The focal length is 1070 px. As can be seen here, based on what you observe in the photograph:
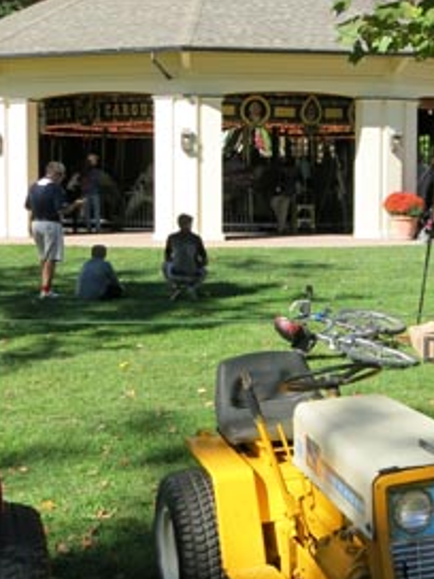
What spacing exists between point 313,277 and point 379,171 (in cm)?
767

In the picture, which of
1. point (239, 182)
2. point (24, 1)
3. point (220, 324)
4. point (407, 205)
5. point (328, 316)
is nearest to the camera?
point (328, 316)

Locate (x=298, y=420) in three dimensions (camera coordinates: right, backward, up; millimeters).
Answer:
(295, -3847, -469)

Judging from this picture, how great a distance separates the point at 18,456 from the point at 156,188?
15933 mm

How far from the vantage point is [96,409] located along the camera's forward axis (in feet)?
25.6

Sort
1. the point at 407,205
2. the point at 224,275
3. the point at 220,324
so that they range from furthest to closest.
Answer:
the point at 407,205, the point at 224,275, the point at 220,324

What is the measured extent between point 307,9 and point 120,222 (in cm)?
720

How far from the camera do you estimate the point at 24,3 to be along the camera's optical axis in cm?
3739

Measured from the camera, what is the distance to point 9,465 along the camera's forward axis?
6554 mm

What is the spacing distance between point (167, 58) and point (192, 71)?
0.58 m

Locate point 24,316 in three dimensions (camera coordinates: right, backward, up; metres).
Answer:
(-2.17, -12.09, -0.29)

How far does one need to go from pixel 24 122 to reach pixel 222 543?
1996 centimetres

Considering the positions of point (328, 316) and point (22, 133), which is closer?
point (328, 316)

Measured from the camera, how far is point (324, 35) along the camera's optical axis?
2214 cm

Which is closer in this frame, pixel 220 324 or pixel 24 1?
pixel 220 324

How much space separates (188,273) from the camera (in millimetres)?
13246

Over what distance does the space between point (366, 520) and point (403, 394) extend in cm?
524

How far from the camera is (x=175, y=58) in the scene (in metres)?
21.5

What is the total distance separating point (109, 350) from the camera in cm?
1007

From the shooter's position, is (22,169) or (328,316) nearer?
(328,316)

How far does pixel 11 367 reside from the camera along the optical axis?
936cm

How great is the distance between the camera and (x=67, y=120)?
1004 inches

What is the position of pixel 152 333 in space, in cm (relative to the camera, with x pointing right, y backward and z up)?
(-67, -1101, -44)
